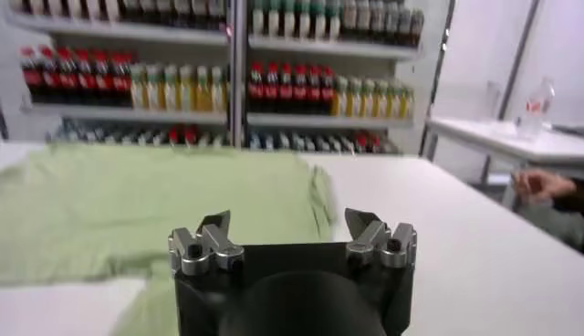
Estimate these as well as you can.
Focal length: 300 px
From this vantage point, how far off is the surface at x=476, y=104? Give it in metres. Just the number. 2.23
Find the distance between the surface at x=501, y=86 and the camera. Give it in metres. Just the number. 2.17
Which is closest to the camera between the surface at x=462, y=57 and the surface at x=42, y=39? surface at x=42, y=39
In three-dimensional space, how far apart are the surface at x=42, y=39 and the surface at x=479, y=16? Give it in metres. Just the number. 2.44
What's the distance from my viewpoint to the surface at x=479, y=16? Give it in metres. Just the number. 1.98
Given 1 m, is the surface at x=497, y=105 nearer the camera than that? No.
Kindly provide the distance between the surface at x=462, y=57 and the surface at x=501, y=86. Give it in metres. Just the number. 0.39
